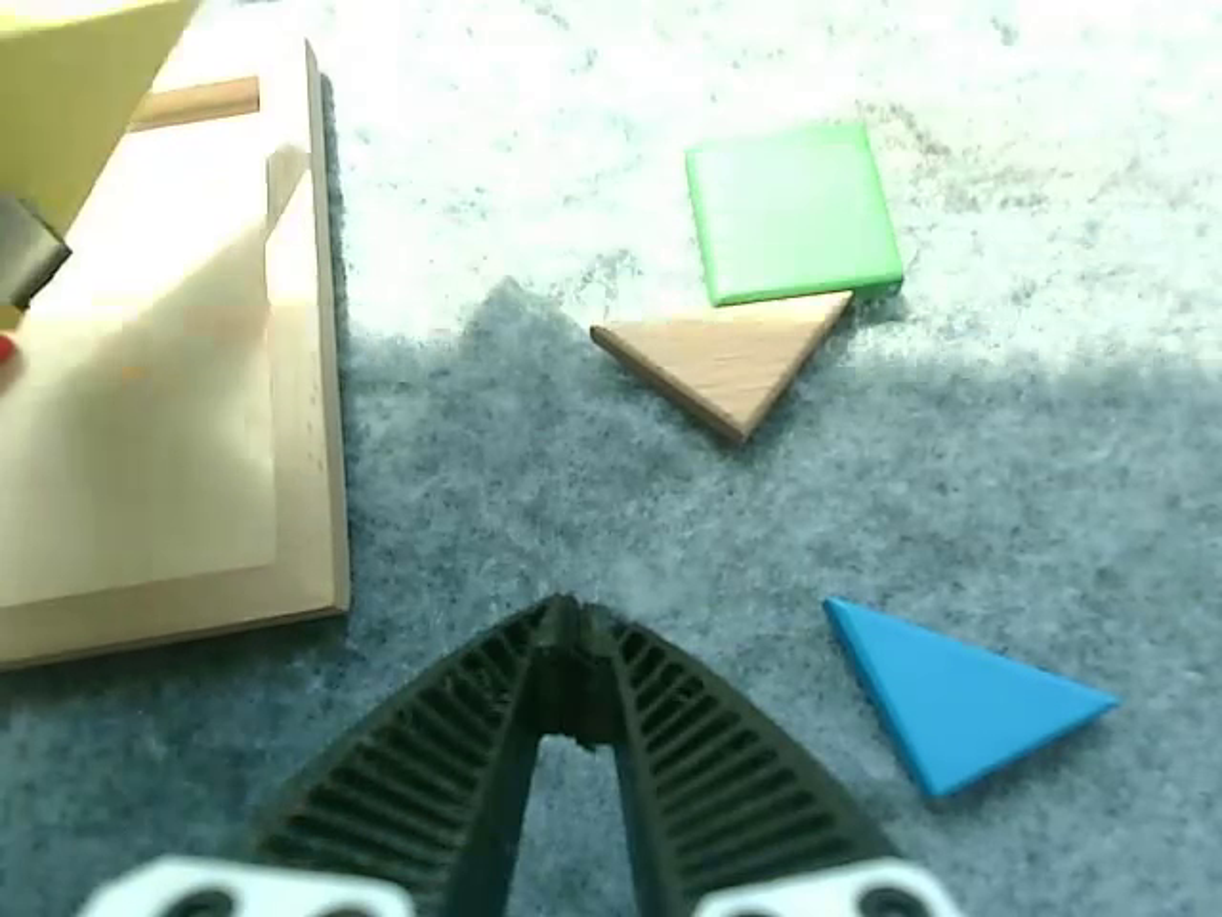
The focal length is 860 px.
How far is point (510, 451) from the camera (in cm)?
16.0
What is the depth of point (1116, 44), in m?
0.182
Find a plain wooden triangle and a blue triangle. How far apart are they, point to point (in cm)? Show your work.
Plain wooden triangle: at (736, 365), depth ≈ 15.4 cm
Blue triangle: at (965, 698), depth ≈ 13.8 cm
Difference across the image ≈ 6.5 cm
Depth difference = 15.4 - 13.8 = 1.6 cm
Straight-line distance = √(difference across the image² + depth difference²) = √(6.5² + 1.6²) = 6.7 cm
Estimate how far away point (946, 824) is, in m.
0.140
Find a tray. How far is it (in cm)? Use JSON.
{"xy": [316, 383], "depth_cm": 15.7}
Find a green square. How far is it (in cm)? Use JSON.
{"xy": [793, 213], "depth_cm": 16.2}
